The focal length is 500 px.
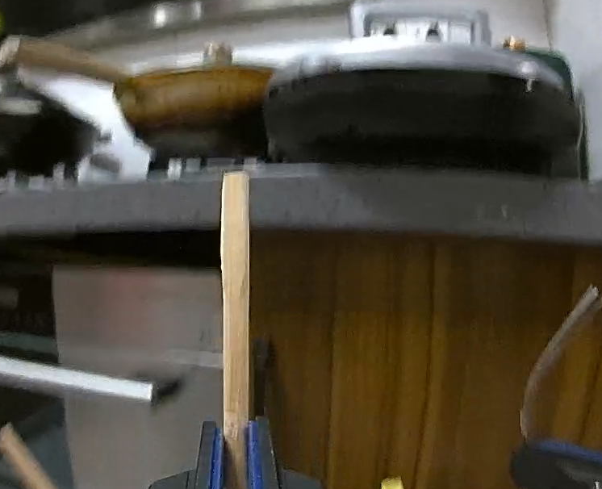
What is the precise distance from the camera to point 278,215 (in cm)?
38.2

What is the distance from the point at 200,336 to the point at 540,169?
0.323m

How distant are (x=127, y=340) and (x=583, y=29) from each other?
78.2 cm

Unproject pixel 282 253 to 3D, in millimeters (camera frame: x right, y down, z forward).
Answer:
(-16, 8, 411)

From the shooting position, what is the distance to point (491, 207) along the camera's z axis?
344mm

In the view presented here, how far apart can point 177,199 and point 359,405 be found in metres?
0.228

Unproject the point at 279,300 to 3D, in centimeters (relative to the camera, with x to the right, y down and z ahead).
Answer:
(-1.8, 4.7, 41.3)

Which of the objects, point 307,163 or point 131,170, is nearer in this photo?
point 307,163

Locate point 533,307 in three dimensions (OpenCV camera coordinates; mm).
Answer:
(185, 44, 363)

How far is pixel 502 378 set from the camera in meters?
0.371

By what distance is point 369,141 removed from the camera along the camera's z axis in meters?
0.359

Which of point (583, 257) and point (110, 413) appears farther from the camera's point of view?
point (110, 413)

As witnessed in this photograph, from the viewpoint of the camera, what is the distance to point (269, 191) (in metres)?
0.382

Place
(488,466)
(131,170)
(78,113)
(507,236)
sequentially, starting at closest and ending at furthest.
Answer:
1. (507,236)
2. (488,466)
3. (78,113)
4. (131,170)

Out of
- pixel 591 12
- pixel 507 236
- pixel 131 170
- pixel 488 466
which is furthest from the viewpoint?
pixel 131 170

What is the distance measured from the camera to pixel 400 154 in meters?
0.363

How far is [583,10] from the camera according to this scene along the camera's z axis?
2.063 ft

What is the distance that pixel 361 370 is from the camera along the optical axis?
1.307 feet

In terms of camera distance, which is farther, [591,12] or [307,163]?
[591,12]

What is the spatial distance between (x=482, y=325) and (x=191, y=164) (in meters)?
0.488

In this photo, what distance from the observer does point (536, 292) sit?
0.362 metres

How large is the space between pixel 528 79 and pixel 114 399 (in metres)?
0.427

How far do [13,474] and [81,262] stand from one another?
0.299m
